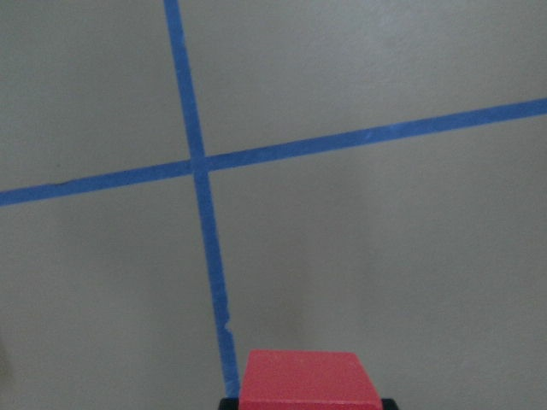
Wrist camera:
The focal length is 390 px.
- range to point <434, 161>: 0.240 metres
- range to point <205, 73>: 0.258 metres
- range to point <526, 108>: 0.237 metres
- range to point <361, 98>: 0.247 metres
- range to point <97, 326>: 0.253 metres
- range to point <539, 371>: 0.226 metres
